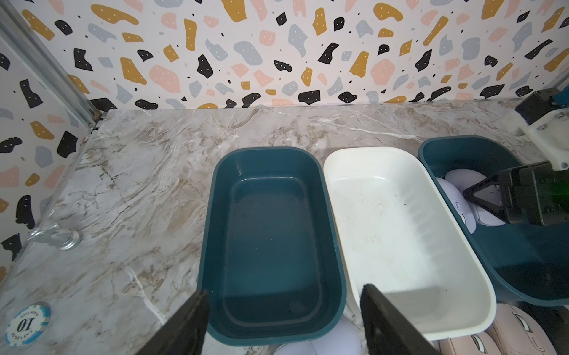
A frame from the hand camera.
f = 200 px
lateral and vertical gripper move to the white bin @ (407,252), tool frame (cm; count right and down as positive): (19, 14)
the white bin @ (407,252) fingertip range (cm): 29
